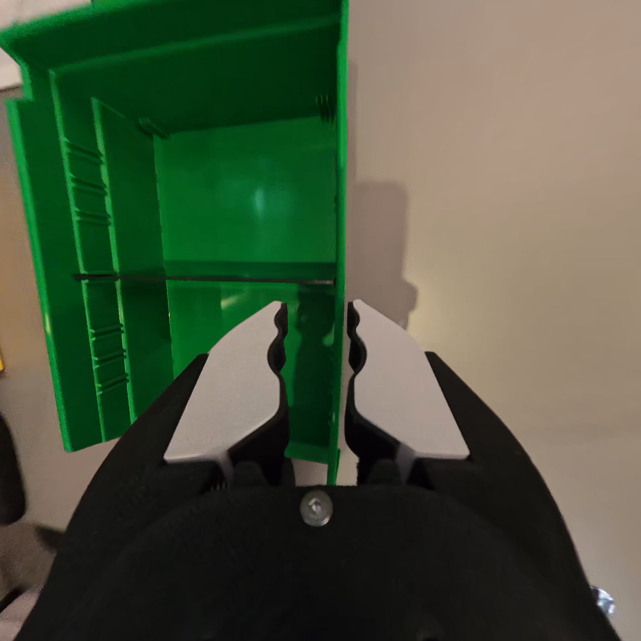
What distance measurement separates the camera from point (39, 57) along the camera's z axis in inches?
6.70

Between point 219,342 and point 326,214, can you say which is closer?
point 219,342

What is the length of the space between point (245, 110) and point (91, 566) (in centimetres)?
27.3

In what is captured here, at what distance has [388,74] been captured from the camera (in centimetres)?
20.8

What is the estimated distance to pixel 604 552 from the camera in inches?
9.15

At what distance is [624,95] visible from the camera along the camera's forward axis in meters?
0.180

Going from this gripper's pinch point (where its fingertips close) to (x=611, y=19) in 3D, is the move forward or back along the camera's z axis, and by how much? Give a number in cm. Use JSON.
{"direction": "forward", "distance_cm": 3.0}

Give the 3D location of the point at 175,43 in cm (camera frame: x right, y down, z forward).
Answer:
(-8.7, -16.6, 16.2)

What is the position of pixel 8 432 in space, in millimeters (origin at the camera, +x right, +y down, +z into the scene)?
(-434, 156, 375)

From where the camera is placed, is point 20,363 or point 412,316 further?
point 20,363

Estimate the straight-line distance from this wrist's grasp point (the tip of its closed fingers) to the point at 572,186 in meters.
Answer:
0.211

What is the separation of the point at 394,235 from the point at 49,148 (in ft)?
0.842

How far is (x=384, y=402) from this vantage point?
0.076 m

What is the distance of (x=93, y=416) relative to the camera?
224 mm

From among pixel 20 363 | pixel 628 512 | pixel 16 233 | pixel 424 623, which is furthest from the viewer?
pixel 20 363

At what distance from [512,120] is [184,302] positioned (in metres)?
0.321

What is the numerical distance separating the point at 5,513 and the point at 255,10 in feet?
2.110

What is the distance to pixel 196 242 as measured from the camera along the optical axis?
0.872ft

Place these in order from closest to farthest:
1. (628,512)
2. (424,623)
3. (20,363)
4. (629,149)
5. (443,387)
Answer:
1. (424,623)
2. (443,387)
3. (629,149)
4. (628,512)
5. (20,363)

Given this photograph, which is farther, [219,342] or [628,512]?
[628,512]

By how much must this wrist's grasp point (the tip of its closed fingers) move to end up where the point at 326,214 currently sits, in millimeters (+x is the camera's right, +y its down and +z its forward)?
(7, -85, 88)

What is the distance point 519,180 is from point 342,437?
262 millimetres

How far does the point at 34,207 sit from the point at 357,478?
336 mm

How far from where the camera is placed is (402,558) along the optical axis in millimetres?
44

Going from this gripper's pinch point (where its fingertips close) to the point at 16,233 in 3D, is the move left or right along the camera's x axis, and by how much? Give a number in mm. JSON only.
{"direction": "left", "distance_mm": 355}

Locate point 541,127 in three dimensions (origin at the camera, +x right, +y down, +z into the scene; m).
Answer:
(0.159, -0.139, 0.193)

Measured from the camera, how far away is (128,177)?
9.28 inches
